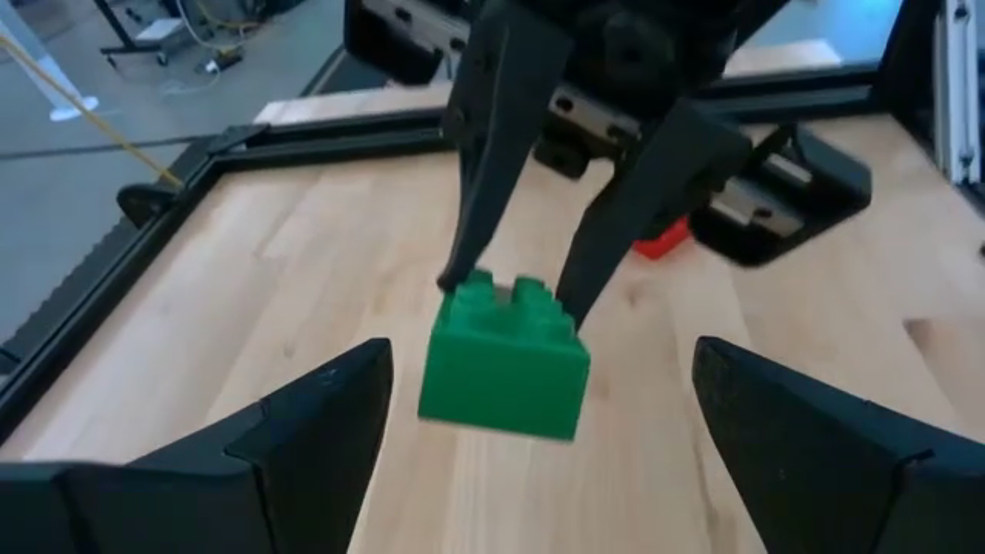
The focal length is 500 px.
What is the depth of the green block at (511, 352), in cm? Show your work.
Physical size: about 3.4 cm
Endpoints: (429, 340), (588, 365)
Size in the image = sqrt((588 - 429)^2 + (365 - 340)^2) = 161 px
Depth = focal length * physical size / size in the image = 500 * 3.4 / 161 = 10.6 cm
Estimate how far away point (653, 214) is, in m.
0.15
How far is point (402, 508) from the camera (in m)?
0.29
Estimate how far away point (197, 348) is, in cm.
40.6
